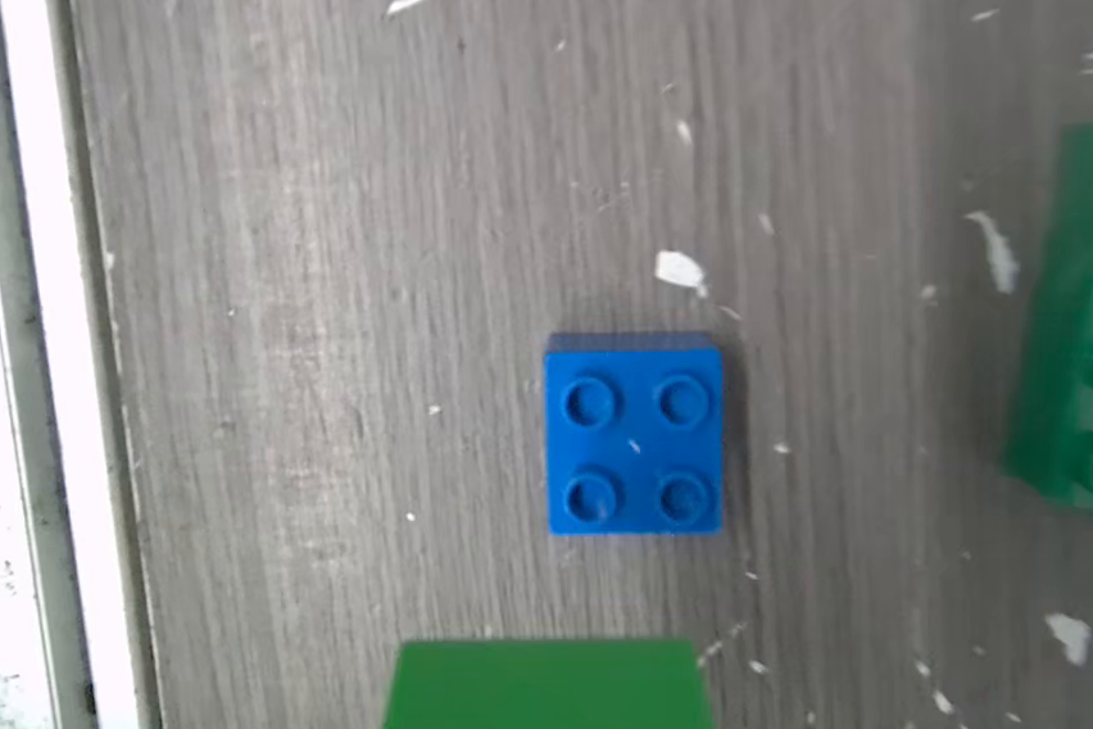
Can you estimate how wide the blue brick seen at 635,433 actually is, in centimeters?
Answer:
3.1 cm
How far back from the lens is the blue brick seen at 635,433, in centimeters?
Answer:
15.3 cm
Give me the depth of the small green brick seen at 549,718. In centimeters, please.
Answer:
7.7 cm
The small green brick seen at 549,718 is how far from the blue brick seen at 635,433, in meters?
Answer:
0.078 m
